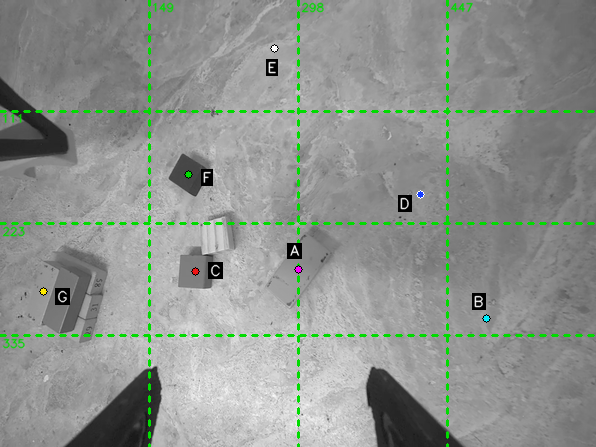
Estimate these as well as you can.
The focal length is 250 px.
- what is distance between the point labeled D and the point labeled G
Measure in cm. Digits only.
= 38.9
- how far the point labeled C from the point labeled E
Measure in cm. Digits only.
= 23.1
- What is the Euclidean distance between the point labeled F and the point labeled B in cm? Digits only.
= 27.9
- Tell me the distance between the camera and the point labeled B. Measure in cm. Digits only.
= 20.5
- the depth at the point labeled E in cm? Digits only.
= 27.4
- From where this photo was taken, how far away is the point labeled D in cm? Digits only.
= 22.8
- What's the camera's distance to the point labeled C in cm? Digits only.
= 22.8
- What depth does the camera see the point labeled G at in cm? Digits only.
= 23.2
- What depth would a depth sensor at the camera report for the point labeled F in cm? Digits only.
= 24.6
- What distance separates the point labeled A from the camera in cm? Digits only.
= 21.6
